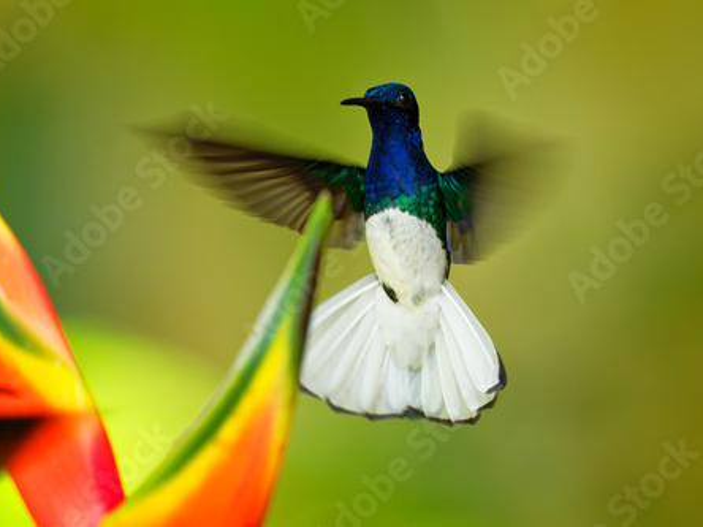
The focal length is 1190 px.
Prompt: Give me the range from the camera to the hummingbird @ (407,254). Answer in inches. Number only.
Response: 13.3

